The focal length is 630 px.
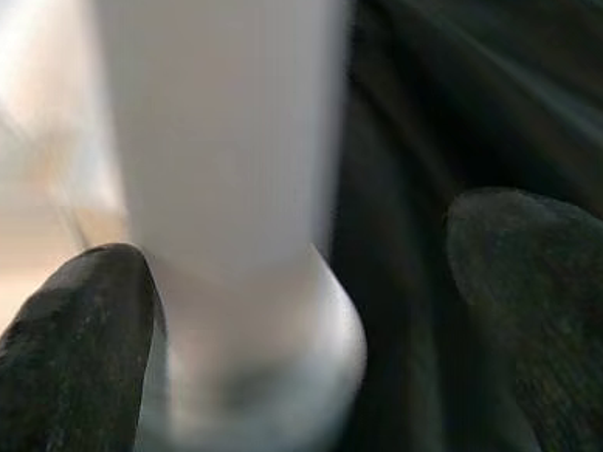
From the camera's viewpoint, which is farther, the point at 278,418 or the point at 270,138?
the point at 278,418

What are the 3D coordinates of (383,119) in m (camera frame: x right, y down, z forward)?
(0.028, -0.037, 0.215)

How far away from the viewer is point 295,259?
101 millimetres

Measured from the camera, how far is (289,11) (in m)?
0.072

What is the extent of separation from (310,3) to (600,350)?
49 millimetres

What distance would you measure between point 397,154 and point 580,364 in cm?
13.5

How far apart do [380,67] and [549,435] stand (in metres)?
0.185

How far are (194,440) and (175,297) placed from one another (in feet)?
0.089

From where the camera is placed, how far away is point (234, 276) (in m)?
0.096

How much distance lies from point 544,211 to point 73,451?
65mm

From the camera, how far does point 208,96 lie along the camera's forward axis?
0.249 ft

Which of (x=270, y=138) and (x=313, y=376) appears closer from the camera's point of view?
(x=270, y=138)

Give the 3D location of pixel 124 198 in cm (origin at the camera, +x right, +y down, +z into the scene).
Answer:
(-2.6, -0.4, 9.2)

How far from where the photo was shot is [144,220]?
0.091 meters

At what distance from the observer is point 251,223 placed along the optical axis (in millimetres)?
90

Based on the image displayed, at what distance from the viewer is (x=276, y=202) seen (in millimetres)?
90

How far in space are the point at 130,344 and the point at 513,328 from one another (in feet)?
0.162

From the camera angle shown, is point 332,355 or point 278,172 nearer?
point 278,172

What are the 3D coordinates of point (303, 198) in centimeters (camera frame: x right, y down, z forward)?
(0.0, -0.4, 9.3)

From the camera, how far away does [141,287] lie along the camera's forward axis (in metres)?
0.088

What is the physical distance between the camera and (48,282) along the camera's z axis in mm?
80
